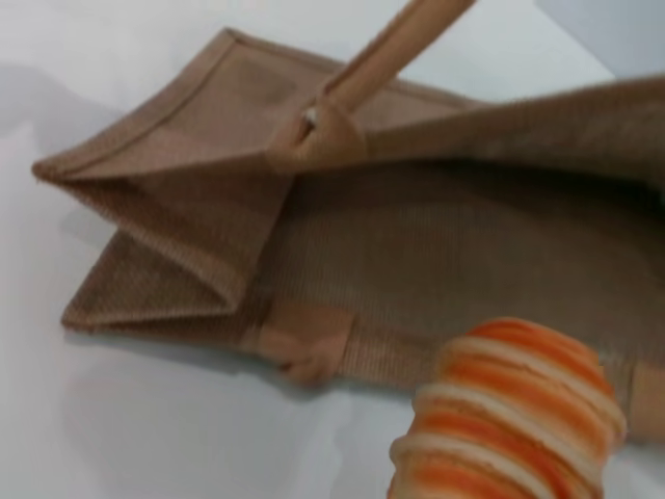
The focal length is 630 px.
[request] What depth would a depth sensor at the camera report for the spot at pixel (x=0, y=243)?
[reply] around 292 millimetres
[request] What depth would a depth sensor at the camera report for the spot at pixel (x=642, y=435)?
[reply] around 276 millimetres
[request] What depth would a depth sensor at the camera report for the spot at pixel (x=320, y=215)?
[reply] around 322 millimetres
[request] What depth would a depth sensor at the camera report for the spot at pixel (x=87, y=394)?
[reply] around 248 millimetres
